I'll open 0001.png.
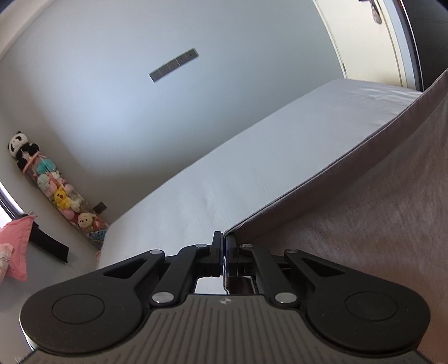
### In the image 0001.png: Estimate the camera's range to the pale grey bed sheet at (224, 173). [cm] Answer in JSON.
{"value_cm": 85}

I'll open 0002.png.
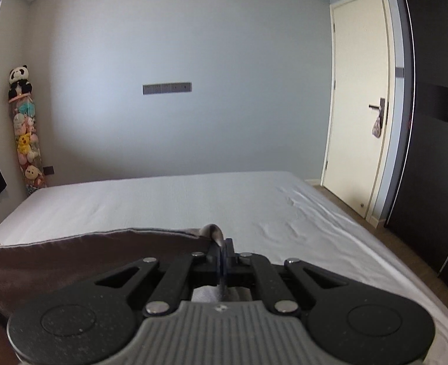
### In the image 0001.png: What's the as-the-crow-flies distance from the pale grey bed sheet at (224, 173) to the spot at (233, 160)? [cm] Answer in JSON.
{"value_cm": 9}

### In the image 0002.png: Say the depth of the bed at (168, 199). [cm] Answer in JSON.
{"value_cm": 100}

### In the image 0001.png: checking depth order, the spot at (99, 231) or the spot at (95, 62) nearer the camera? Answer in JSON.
{"value": "spot at (95, 62)"}

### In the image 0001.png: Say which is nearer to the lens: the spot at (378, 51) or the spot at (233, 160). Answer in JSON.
{"value": "spot at (233, 160)"}

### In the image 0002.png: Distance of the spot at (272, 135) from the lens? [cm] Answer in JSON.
{"value_cm": 212}

